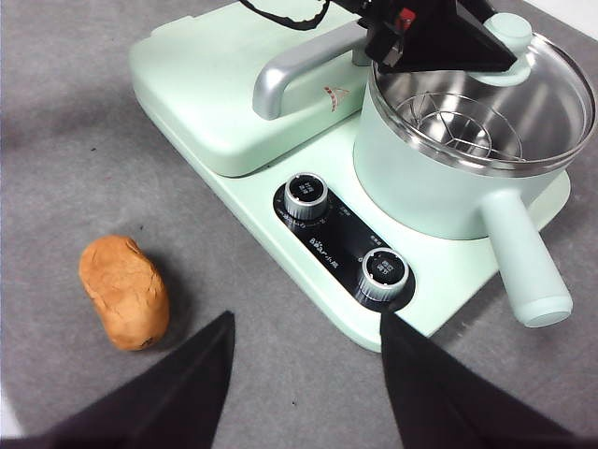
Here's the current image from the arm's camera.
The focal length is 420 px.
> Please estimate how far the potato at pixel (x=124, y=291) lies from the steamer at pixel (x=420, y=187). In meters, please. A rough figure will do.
0.22 m
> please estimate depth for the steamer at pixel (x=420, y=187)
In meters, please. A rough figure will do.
0.29 m
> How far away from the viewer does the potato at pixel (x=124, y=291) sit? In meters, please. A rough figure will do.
0.30 m
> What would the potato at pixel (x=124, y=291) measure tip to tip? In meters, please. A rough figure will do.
0.09 m
